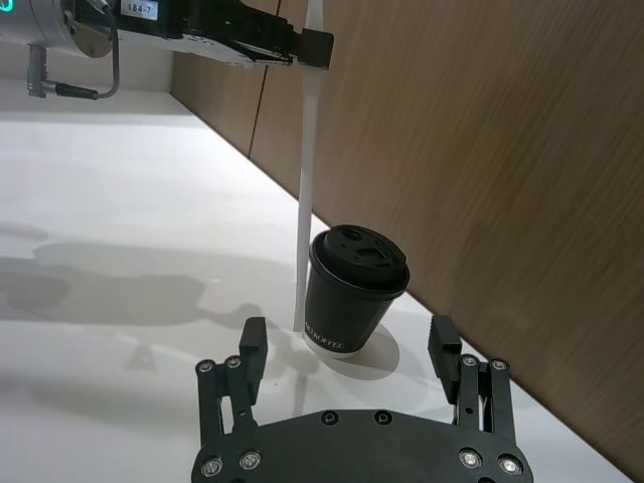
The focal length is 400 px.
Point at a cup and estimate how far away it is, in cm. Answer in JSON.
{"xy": [358, 274], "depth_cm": 31.3}
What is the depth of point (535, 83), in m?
0.352
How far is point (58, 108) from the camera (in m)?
0.683
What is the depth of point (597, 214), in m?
0.334
